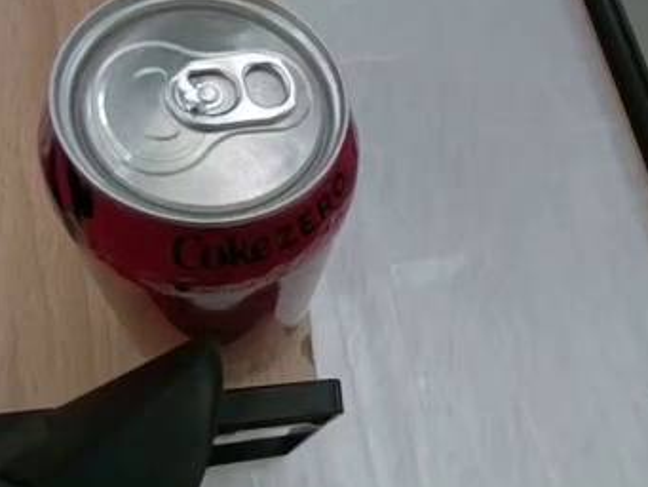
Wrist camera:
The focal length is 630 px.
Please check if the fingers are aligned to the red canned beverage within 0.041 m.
No.
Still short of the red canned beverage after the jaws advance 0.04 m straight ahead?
No.
